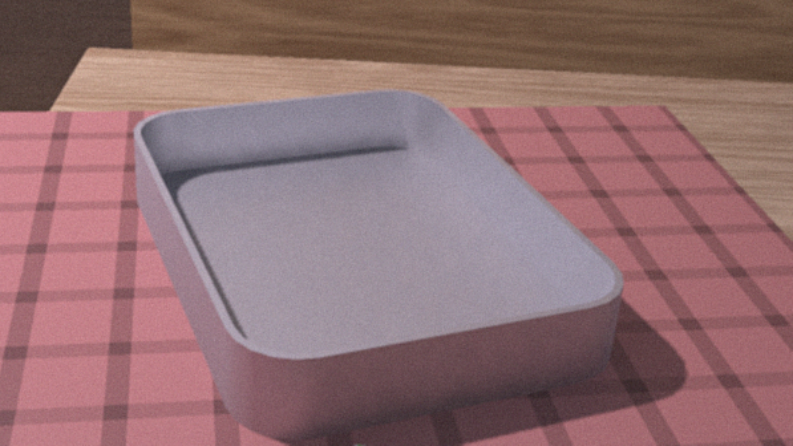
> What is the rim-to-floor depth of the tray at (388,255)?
3.7 cm
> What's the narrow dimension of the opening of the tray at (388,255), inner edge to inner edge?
17.4 cm
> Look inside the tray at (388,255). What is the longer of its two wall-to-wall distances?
23.9 cm
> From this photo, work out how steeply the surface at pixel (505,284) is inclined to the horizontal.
0 deg
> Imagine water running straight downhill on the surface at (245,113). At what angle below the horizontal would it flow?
90 deg
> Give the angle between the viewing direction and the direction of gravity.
61 deg
